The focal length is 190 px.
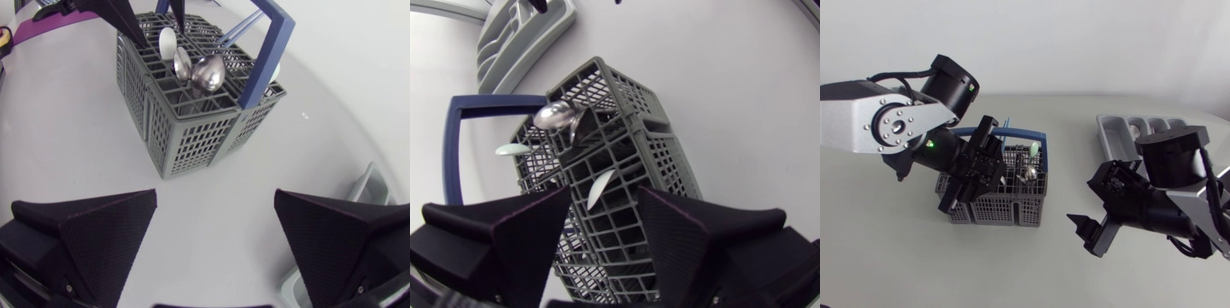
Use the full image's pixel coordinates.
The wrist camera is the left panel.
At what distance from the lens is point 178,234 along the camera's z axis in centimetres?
21.0

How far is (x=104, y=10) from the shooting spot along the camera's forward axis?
4.70 inches

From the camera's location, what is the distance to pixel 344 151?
1.282ft

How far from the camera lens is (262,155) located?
308mm

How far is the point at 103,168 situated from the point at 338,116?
59.7 centimetres

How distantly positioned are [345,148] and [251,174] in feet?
1.03

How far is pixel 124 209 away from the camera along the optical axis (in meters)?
0.07

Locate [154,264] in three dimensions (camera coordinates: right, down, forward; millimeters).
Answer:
(-57, 122, 184)

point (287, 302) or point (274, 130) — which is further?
point (274, 130)

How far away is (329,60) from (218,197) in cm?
61.3

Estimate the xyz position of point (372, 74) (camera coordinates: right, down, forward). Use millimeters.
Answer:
(530, -246, 405)

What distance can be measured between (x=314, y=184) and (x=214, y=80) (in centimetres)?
26.9

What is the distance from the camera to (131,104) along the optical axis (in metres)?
0.26

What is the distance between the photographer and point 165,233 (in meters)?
0.21

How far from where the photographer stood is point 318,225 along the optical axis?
0.06 m

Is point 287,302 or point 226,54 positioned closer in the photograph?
point 287,302

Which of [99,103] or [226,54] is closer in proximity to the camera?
[226,54]
